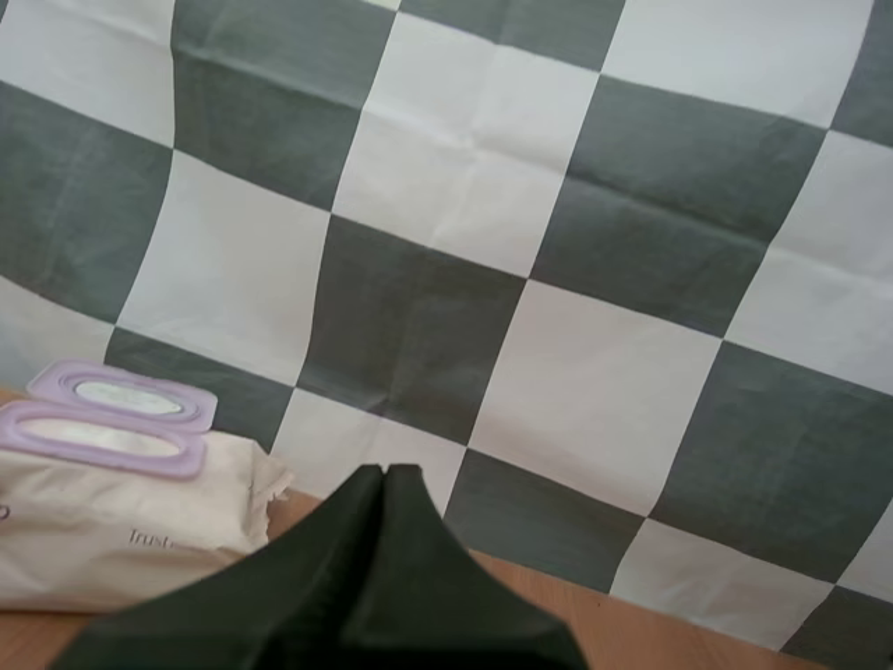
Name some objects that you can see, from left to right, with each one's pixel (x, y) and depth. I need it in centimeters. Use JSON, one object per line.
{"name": "white wet wipes pack", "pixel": [99, 511], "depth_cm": 27.2}
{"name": "checkered cloth", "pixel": [616, 275], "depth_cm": 40.1}

